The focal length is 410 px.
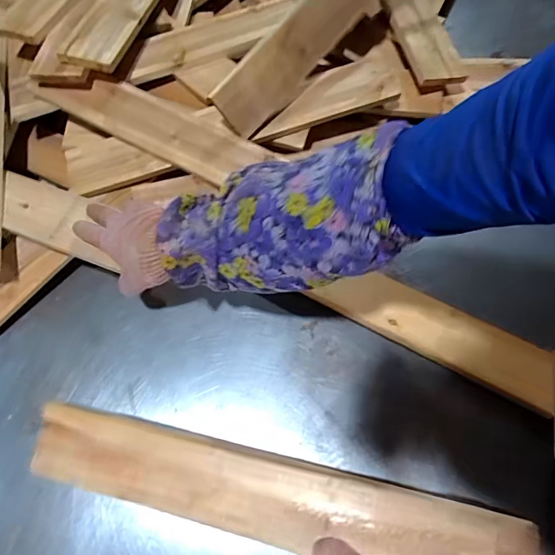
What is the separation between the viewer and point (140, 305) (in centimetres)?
58.9

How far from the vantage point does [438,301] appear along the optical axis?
0.563 meters

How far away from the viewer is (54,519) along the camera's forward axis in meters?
0.489

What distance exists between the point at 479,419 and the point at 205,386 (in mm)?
339

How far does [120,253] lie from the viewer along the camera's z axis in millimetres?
477

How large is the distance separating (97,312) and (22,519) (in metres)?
0.248

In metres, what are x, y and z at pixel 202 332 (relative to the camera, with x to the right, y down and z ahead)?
(-0.103, 0.072, 0.573)

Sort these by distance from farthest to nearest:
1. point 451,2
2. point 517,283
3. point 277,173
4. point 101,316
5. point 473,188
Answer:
1. point 451,2
2. point 101,316
3. point 517,283
4. point 277,173
5. point 473,188

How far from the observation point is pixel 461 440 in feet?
1.689

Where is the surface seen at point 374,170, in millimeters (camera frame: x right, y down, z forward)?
(74, -83, 311)

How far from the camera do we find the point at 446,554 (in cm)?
40.7

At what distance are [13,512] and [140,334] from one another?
23.5 centimetres

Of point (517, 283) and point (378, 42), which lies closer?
point (517, 283)

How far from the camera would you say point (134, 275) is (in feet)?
1.591

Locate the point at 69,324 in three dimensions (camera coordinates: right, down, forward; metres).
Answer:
(-0.291, 0.062, 0.582)

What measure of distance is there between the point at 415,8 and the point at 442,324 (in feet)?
1.804

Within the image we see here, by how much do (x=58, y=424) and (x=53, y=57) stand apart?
48.6cm

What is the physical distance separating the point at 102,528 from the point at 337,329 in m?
0.359

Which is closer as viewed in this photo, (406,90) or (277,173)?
(277,173)

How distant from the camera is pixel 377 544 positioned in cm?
42.0

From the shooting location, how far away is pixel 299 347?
0.566 m

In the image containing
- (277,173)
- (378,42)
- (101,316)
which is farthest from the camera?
(378,42)

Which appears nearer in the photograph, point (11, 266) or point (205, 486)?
point (205, 486)
